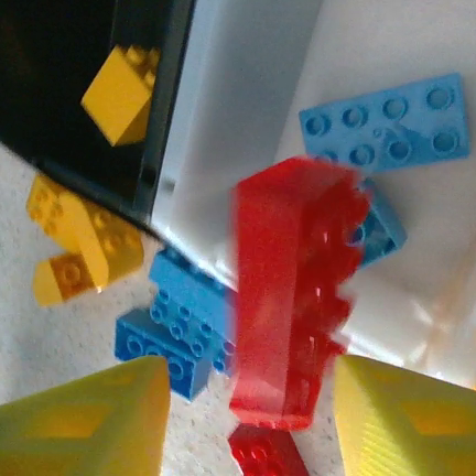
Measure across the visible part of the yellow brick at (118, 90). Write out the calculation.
True span: about 4.7 cm
Endpoints: (109, 142), (125, 51)
Span in pixels = sqrt((125 - 109)^2 + (142 - 51)^2) = 92 px
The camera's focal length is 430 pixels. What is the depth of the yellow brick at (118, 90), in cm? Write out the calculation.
Depth = focal length * true span / span in pixels = 430 * 4.7 / 92 = 22.0 cm
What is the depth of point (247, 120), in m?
0.175
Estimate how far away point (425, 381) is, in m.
0.075
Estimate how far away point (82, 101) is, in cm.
24.6
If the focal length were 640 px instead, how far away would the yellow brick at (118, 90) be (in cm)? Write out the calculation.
Depth = focal length * true span / span in pixels = 640 * 4.7 / 92 = 32.7 cm
